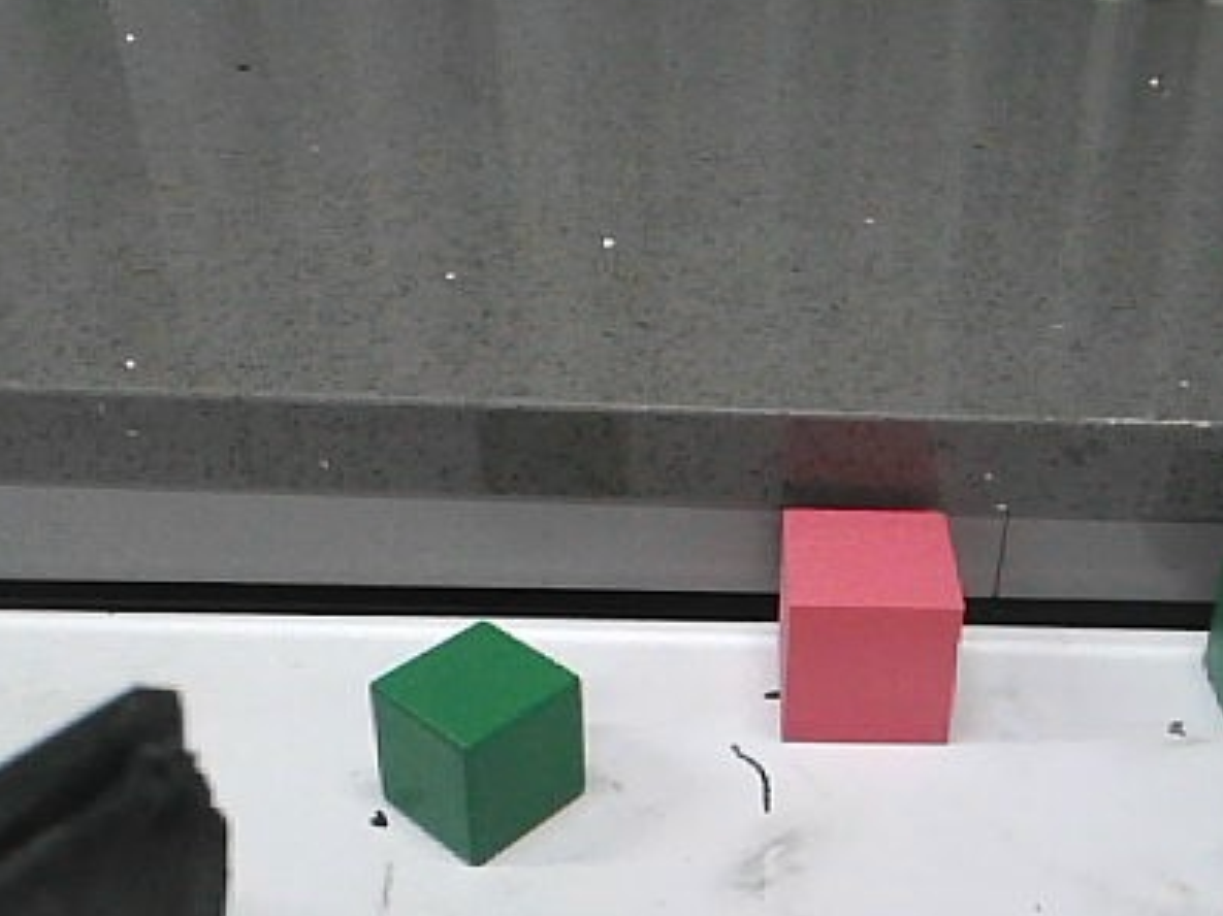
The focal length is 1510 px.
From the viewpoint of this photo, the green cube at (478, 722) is 46.0 cm away.
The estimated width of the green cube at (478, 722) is 7.4 cm.
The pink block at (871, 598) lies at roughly 50.2 cm from the camera.
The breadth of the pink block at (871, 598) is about 5.9 cm.
